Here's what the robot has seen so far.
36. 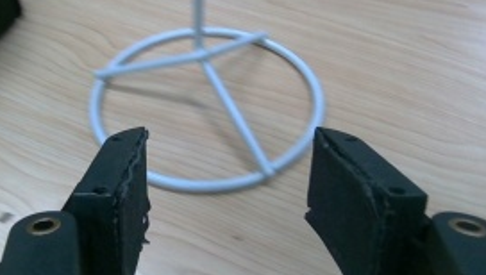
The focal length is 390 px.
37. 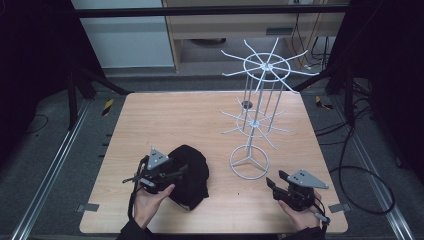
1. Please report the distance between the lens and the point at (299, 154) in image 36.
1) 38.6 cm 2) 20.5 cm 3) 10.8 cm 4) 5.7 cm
2
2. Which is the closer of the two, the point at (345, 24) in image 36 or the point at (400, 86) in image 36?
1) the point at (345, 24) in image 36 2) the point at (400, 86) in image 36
2
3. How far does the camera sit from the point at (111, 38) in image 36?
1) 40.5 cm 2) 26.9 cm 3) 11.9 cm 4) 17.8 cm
2
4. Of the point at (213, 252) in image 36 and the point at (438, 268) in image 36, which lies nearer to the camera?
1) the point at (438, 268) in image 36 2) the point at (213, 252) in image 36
1
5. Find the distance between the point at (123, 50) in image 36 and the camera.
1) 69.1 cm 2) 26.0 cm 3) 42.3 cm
2
